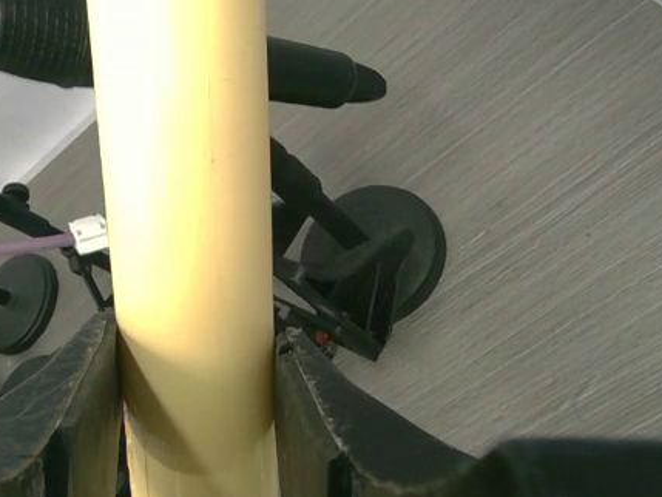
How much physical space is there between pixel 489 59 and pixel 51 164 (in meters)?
0.490

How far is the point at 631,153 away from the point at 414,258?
0.149 m

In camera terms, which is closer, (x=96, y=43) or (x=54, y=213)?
(x=96, y=43)

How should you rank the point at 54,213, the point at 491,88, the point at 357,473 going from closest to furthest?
the point at 357,473, the point at 491,88, the point at 54,213

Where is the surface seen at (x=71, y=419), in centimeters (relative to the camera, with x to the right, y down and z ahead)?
(-3.4, 2.3, 8.4)

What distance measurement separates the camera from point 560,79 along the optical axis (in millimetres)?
499

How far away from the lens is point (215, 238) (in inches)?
4.49

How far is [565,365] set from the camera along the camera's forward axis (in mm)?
429

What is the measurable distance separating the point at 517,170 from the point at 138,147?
0.412 metres

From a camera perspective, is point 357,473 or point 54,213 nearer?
point 357,473

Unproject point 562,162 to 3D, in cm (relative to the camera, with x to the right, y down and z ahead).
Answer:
(15.1, -5.7, 47.6)

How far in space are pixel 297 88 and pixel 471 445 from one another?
0.245 meters

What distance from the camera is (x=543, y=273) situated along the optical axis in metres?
0.454

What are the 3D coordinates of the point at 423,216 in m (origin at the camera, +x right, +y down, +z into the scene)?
(0.062, -0.022, 0.487)

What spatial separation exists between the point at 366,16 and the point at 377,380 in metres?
0.321

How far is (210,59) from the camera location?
106mm

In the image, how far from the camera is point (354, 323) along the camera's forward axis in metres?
0.399

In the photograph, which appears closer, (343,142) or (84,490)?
(84,490)

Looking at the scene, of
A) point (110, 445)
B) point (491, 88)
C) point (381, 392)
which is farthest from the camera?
point (491, 88)

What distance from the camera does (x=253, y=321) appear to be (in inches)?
4.88

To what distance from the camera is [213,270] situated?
116 millimetres

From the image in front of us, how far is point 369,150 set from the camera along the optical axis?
548 mm

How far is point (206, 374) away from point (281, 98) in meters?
0.253
